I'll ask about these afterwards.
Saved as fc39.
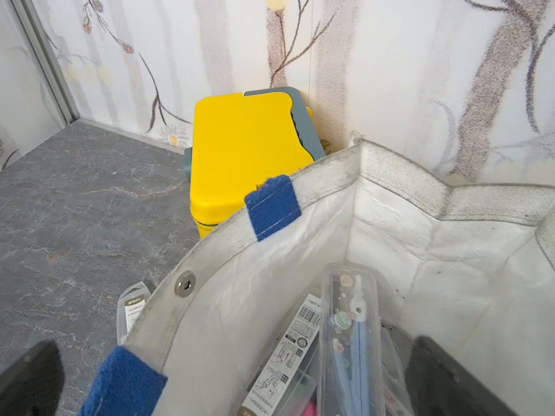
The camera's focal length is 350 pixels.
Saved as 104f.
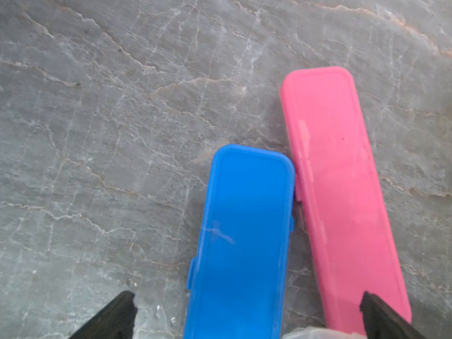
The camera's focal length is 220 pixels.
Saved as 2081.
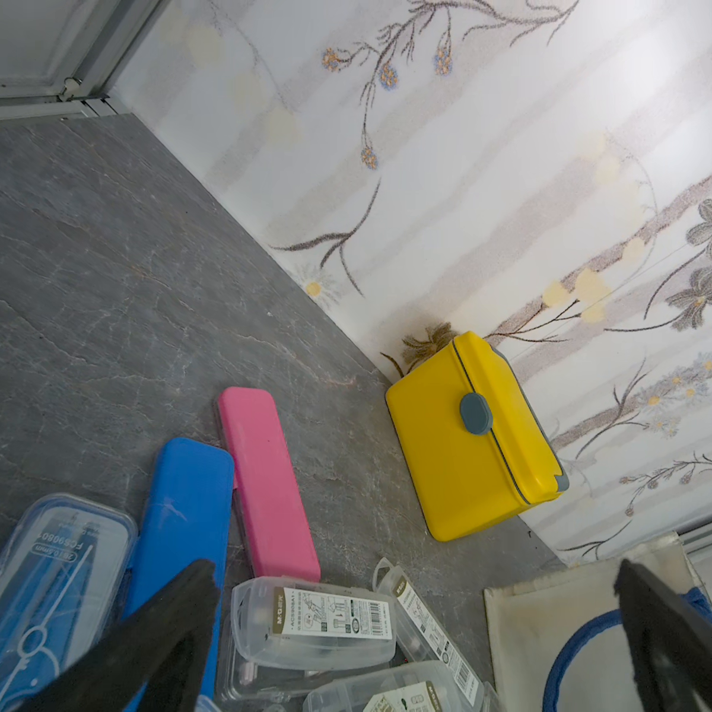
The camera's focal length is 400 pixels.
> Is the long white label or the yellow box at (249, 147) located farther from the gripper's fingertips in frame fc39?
The yellow box.
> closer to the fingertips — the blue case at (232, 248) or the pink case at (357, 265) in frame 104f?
The blue case.
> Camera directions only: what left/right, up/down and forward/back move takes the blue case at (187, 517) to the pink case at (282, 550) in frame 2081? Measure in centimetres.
4.3 centimetres to the right, 3.9 centimetres down and 4.3 centimetres forward.
